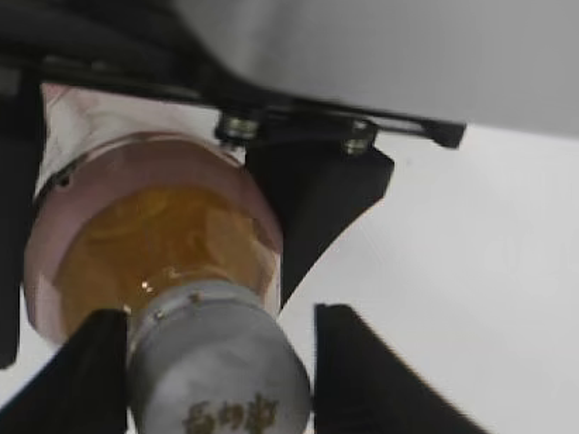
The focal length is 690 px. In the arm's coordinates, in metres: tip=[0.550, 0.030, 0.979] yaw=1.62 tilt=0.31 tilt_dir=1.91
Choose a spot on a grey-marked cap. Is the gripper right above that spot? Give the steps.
Grey-marked cap: at (220, 403)
Where the gripper would land: (223, 360)
Offset right in the image: about -0.007 m
Offset up in the image: about 0.004 m
Image right, in the arm's axes = (cos(yaw), sin(yaw)) = (cos(1.62), sin(1.62)) = (-0.049, 0.999)
Image up, in the arm's axes = (-sin(yaw), cos(yaw)) = (-0.999, -0.049)
Move = offset right * image right + offset up * image up = -0.007 * (-0.049, 0.999) + 0.004 * (-0.999, -0.049) = (-0.004, -0.007) m
New position = tip + move = (0.550, 0.030) + (-0.004, -0.007) = (0.546, 0.023) m
Distance to move = sqrt((-0.004)^2 + (-0.007)^2) = 0.008 m
Lined up (within 0.02 m)? 0.008 < 0.02, so yes
